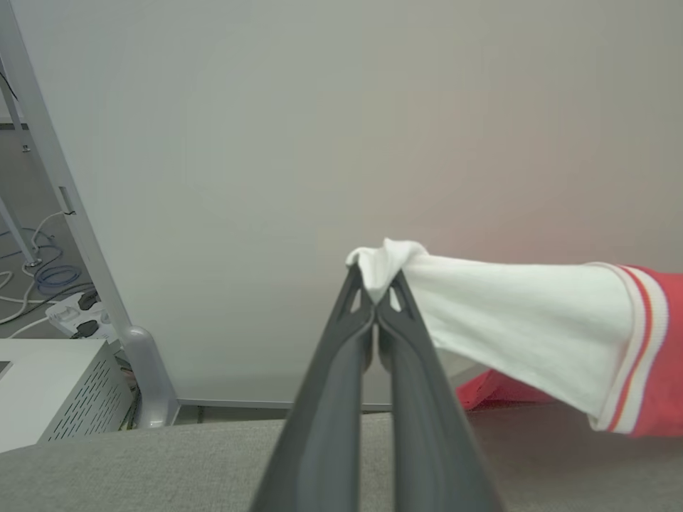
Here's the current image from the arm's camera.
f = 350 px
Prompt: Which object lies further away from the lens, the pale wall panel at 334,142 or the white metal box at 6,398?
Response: The white metal box.

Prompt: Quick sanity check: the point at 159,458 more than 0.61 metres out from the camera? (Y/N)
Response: N.

